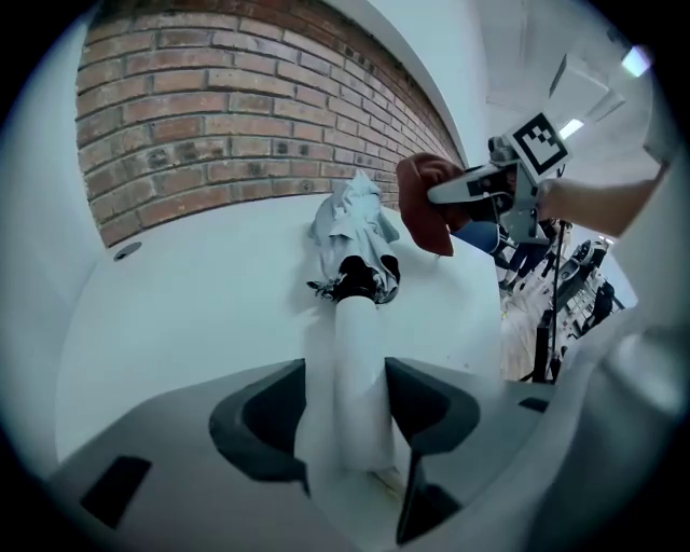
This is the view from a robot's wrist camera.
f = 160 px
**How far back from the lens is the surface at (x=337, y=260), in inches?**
~5.1 inches

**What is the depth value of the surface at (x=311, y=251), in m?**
~0.246 metres

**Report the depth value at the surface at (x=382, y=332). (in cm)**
~15.1 centimetres

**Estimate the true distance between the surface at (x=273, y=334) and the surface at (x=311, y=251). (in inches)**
~5.7 inches

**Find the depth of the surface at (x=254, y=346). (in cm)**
~12.0 centimetres

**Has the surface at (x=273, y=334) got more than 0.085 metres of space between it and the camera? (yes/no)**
yes

